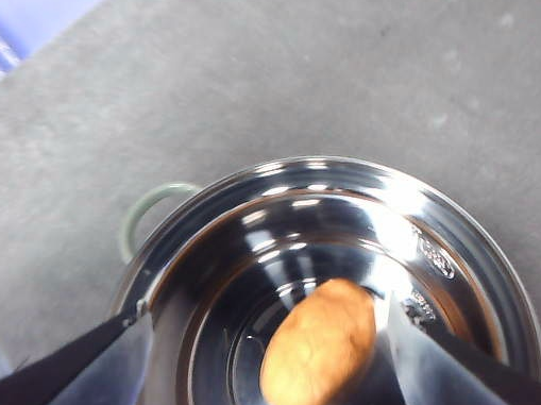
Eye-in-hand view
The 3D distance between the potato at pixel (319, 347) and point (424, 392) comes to 179mm.
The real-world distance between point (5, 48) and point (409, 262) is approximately 1155mm.
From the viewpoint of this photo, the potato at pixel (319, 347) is 282mm away.
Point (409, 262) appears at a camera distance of 317mm.
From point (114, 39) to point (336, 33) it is 275mm.
